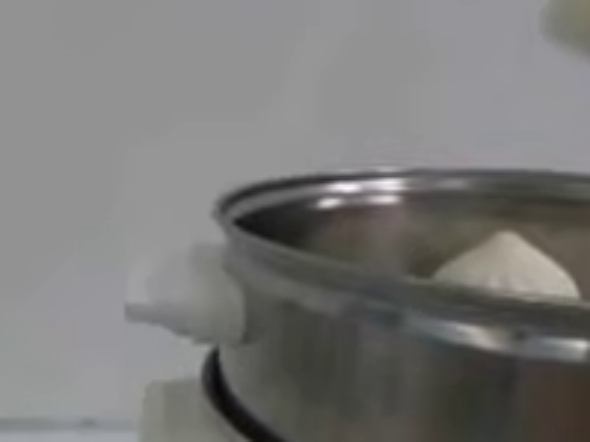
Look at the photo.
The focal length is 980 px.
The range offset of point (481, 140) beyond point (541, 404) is 44 centimeters.
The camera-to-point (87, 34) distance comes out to 66 centimeters.
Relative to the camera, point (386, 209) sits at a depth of 50 centimeters.
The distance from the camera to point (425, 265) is 51 centimeters.
